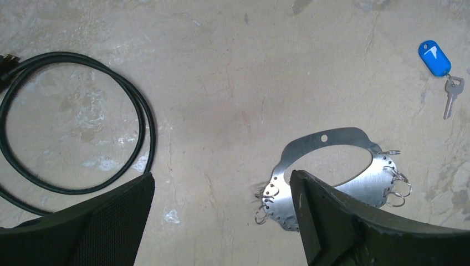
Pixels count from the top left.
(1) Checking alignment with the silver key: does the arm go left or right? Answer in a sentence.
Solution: The side of the gripper that the silver key is on is the right.
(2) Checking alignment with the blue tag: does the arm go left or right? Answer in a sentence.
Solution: The side of the gripper that the blue tag is on is the right.
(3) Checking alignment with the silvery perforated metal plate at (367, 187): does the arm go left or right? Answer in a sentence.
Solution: The side of the gripper that the silvery perforated metal plate is on is the right.
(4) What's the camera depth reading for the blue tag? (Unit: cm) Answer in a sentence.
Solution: The estimated depth of the blue tag from the camera is 28.3cm.
